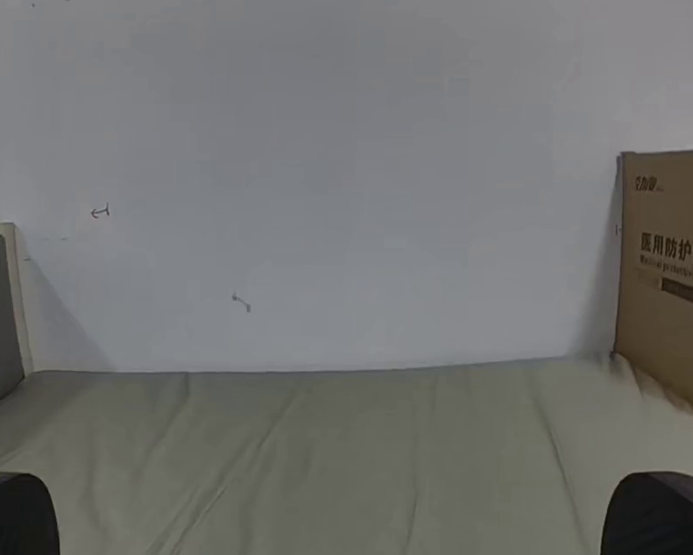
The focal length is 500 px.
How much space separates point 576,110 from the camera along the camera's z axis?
1076mm

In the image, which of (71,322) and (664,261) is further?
(71,322)

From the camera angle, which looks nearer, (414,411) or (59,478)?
(59,478)

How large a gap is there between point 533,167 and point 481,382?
507 mm

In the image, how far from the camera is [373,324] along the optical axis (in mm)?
1149

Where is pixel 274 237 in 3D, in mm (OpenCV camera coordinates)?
(-161, -90, 1107)

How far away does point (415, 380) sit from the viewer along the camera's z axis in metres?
1.074

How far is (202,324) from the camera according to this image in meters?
1.136

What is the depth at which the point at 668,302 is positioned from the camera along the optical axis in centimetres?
93.7

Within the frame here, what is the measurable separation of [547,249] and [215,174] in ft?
2.604

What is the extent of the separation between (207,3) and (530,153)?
0.829 meters

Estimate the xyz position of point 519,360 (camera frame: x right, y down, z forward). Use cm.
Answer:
(41.4, 20.3, 114.6)

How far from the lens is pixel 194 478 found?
69.7cm

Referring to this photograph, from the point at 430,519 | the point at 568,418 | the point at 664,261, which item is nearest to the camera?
the point at 430,519

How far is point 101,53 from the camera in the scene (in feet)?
3.313

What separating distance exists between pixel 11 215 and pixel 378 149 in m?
0.927

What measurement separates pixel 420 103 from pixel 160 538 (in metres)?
0.971

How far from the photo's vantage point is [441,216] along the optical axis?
1.112 m

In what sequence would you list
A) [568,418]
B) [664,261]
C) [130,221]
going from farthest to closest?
1. [130,221]
2. [664,261]
3. [568,418]

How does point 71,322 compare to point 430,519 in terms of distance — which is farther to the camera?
point 71,322

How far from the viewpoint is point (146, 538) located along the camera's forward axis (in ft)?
1.790

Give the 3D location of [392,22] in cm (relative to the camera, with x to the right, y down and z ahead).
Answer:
(10.7, -57.4, 102.7)

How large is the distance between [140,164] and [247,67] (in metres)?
0.332
